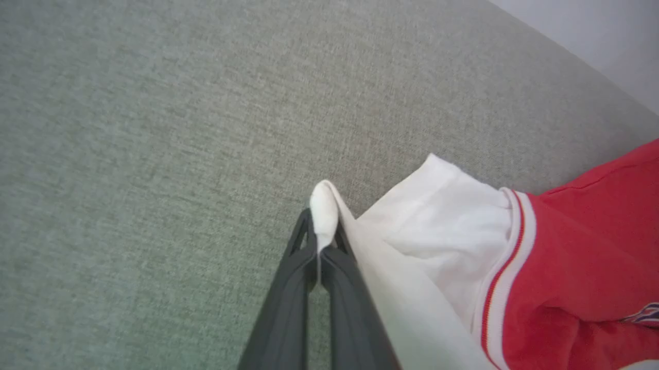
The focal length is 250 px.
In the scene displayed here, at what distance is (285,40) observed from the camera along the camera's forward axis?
147 millimetres

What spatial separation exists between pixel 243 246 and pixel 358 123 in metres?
0.085

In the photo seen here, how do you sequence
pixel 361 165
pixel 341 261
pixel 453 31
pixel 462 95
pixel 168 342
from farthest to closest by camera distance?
pixel 453 31 → pixel 462 95 → pixel 361 165 → pixel 168 342 → pixel 341 261

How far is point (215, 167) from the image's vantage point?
11.2 centimetres

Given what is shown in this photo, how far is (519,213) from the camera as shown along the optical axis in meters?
0.137

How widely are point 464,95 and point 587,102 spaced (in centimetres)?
16.8

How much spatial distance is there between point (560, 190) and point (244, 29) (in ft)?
0.704

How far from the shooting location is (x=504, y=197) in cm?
14.0

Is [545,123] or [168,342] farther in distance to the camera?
[545,123]

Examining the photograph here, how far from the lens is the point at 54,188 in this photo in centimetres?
9.5

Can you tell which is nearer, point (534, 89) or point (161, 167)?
point (161, 167)

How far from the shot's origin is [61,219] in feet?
0.308

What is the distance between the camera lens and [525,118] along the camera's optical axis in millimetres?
185

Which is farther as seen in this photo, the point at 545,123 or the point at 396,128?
the point at 545,123

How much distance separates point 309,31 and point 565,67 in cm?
27.6

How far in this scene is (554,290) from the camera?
0.404 feet

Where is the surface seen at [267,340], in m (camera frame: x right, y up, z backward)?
(-0.012, -0.034, -0.052)

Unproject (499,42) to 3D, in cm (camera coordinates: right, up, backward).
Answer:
(15.7, 12.5, -22.5)

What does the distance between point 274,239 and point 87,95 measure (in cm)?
10.5

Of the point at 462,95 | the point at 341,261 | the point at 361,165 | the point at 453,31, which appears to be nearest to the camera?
the point at 341,261

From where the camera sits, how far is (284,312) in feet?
0.191

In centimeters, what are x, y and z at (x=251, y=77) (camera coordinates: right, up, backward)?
(-3.9, 5.2, -13.1)

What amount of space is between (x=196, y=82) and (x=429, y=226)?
0.132 metres
